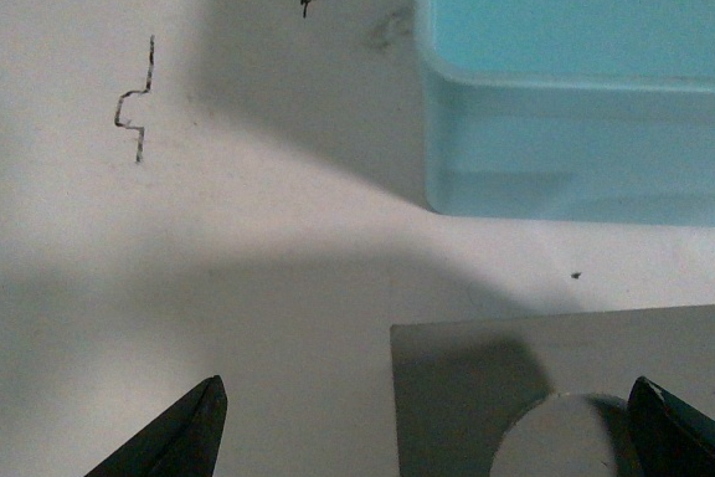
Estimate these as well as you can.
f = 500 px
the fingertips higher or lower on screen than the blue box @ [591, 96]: lower
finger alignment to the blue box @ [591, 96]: 43 millimetres to the right, then 48 millimetres up
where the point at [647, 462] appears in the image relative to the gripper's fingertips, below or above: below
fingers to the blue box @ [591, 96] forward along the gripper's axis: 45 millimetres
